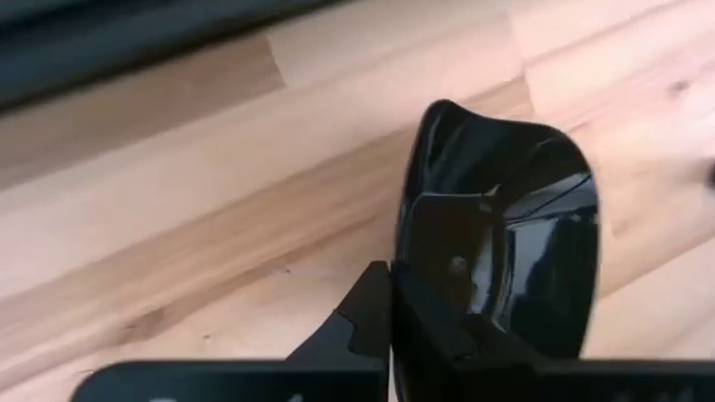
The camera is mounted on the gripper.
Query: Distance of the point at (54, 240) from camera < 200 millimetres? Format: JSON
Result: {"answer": true}
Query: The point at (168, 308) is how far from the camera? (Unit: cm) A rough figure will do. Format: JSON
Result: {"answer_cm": 11}
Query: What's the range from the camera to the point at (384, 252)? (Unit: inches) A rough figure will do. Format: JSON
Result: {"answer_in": 5}
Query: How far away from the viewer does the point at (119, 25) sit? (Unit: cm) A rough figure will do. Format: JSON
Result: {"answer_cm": 9}
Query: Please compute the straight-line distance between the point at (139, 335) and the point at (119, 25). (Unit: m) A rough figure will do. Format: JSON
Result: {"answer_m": 0.08}
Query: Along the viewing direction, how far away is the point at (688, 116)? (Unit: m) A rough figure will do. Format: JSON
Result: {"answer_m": 0.15}
